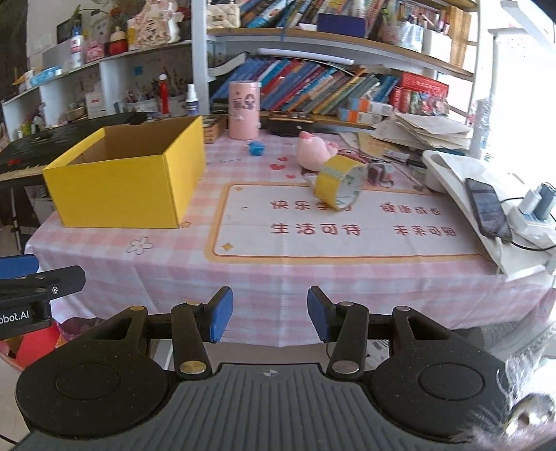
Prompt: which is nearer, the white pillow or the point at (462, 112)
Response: Not in frame

Prompt: Can the camera see the open yellow cardboard box right now? Answer yes or no.
Response: Yes

Prompt: How much further from the camera does the yellow tape roll at (338, 187) appear to be than the point at (407, 275)? Give it in m.
Response: 0.068 m

Prompt: Do you have the printed mat in sight? Answer yes or no.
Response: Yes

Prompt: Give the pixel coordinates of a pink plush pig.
Response: (314, 150)

